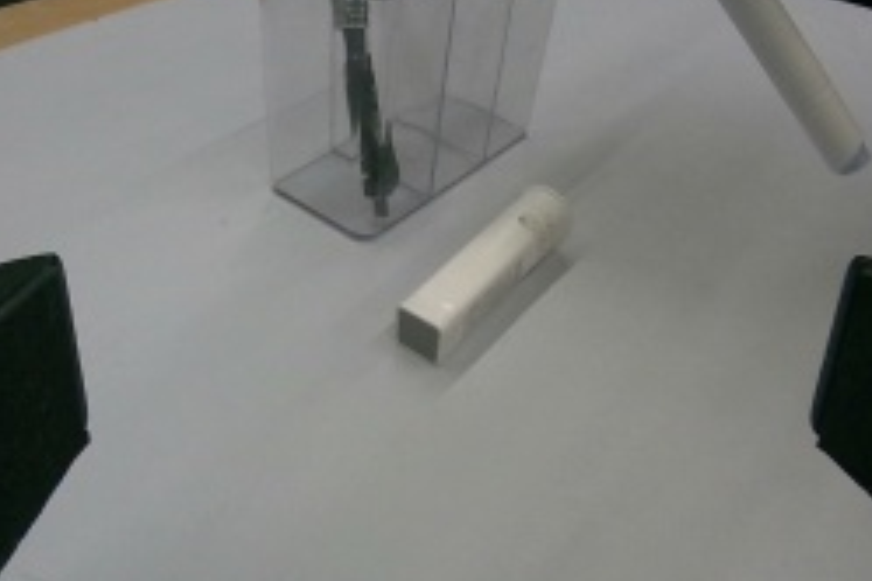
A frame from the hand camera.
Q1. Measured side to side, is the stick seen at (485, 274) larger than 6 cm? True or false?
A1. False

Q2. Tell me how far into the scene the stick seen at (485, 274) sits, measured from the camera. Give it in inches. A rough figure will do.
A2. 11 in

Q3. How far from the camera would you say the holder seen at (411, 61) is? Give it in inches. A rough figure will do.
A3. 11 in

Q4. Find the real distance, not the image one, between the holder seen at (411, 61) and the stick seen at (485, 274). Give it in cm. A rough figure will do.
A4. 8 cm

